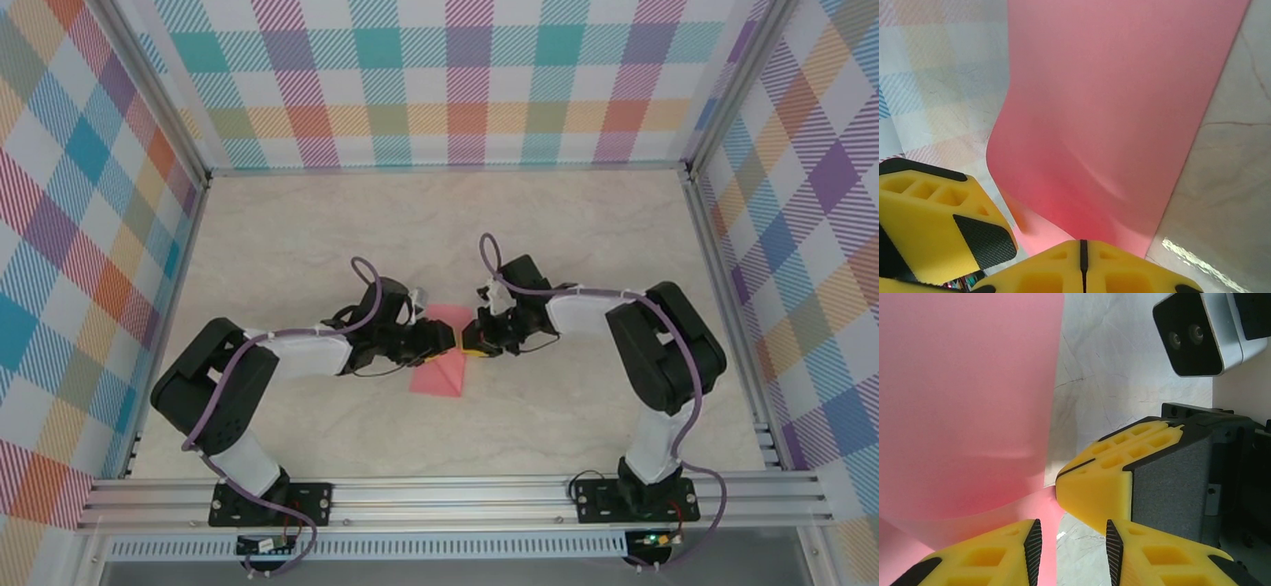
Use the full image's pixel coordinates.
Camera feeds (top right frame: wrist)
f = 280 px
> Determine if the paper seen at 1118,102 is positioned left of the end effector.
No
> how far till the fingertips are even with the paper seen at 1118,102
2.0 centimetres or so.
